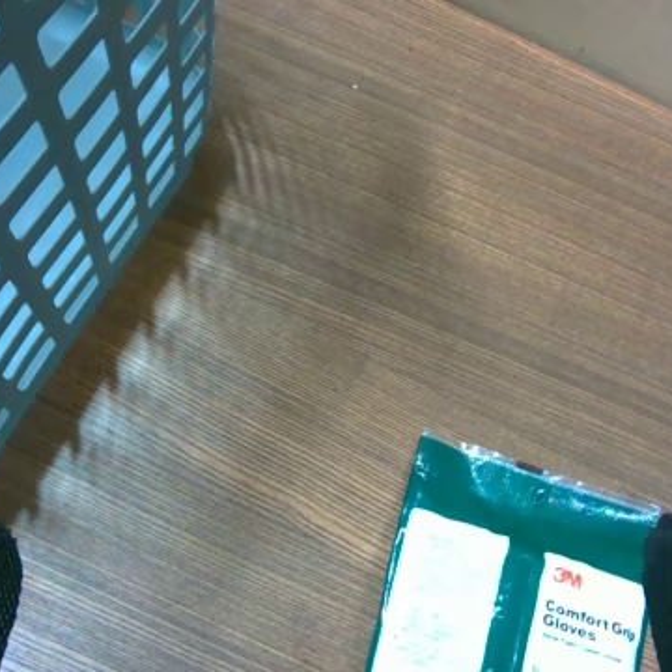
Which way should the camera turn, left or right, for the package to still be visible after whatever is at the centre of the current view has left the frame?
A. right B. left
A. right
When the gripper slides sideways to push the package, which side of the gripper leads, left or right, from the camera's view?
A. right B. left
A. right
